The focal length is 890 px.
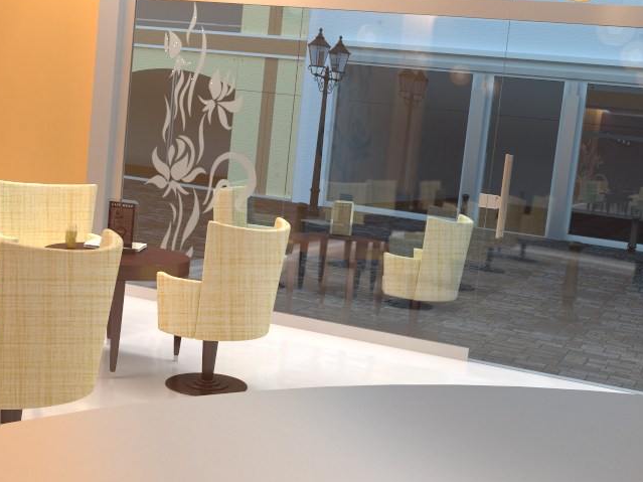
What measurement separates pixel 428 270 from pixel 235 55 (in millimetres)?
2321

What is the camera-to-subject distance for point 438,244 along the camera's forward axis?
660 centimetres

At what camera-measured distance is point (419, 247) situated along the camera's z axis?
667 cm

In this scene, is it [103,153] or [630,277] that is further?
[103,153]

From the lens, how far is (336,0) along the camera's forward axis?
6808mm

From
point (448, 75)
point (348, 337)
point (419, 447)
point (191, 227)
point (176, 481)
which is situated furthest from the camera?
point (191, 227)

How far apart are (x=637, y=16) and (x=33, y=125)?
15.0ft

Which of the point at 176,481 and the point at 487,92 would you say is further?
the point at 487,92

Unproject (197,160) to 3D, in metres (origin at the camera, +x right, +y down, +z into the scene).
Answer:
(-1.01, -0.66, 7.42)

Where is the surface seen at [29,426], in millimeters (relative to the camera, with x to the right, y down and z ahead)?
(-394, 251, 1244)

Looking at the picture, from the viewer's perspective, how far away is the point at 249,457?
120 centimetres

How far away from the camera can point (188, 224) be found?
7493 mm

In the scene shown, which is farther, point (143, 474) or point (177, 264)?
point (177, 264)

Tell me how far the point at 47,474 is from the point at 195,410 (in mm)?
319

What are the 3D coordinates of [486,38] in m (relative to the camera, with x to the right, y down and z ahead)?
(1.19, -1.46, 6.35)

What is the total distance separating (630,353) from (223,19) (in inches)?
160

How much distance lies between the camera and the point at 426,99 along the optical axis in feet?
21.6

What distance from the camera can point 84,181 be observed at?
25.5 ft

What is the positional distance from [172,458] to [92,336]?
2.67m

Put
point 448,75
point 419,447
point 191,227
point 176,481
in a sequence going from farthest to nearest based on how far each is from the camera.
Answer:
point 191,227 → point 448,75 → point 419,447 → point 176,481

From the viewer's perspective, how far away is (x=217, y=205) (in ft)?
24.2

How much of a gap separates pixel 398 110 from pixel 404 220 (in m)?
0.83

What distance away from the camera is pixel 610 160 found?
604 cm
